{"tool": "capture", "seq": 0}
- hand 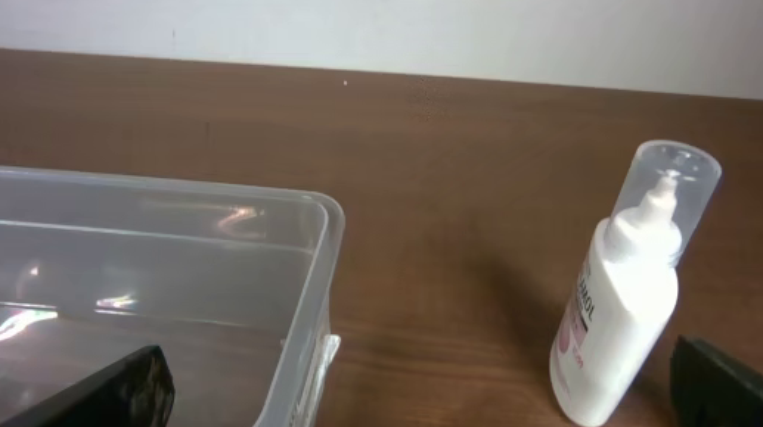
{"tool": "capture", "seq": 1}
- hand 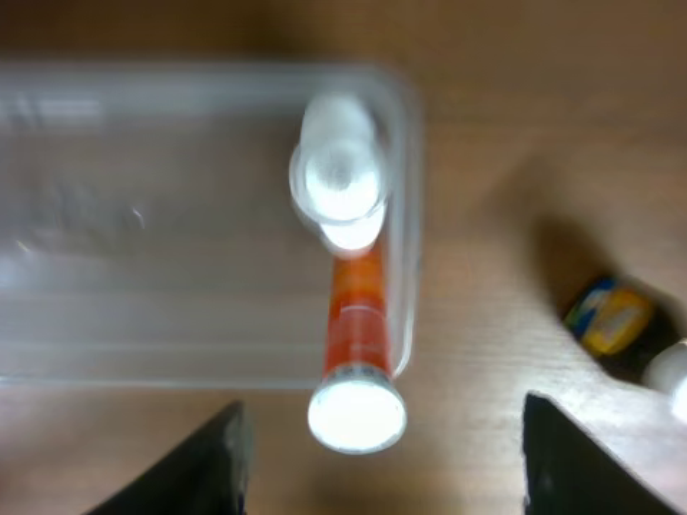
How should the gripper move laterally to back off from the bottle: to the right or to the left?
Left.
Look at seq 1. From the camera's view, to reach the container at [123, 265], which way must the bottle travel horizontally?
Left.
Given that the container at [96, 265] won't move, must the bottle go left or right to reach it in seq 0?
Left.
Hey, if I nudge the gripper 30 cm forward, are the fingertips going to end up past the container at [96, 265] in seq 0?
Yep.
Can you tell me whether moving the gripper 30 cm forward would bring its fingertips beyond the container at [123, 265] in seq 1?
Yep.
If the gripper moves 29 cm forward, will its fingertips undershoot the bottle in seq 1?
Nope.
